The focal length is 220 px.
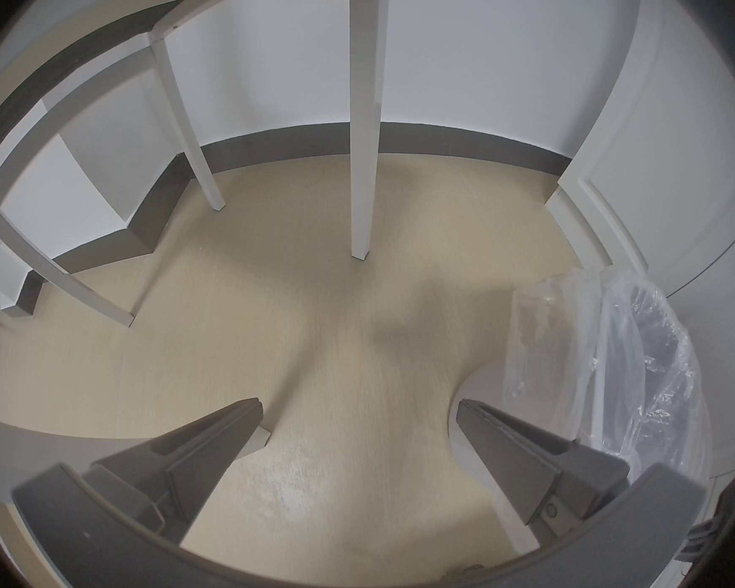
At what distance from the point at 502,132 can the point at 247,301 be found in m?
0.83

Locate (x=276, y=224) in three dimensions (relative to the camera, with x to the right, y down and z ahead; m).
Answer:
(-0.190, -0.146, 0.418)

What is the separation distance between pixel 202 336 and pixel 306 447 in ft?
0.80

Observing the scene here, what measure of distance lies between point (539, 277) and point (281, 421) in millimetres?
562

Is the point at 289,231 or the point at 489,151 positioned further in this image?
the point at 489,151

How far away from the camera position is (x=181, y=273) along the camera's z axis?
0.35m

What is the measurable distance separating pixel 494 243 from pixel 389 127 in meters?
0.41

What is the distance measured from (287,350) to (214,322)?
144 mm

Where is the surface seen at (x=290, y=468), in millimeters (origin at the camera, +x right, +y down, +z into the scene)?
(-101, 236, 230)

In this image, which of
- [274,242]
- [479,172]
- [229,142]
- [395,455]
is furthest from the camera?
[479,172]

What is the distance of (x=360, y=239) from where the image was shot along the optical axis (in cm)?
34.2

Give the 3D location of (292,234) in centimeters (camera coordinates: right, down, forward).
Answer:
(-14.8, -11.8, 40.6)

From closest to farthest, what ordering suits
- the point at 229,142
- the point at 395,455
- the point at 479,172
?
the point at 395,455 < the point at 229,142 < the point at 479,172

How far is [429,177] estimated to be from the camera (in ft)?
1.72

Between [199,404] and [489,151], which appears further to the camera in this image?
[489,151]

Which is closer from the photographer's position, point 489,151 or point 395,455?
point 395,455

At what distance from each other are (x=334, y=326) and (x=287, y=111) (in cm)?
53.3

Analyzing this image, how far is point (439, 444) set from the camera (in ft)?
0.85

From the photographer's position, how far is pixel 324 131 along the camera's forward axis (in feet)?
1.58

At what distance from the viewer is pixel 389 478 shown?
235mm

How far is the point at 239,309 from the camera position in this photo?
0.33m

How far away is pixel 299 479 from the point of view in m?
0.22

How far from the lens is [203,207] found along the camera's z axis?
43.7cm
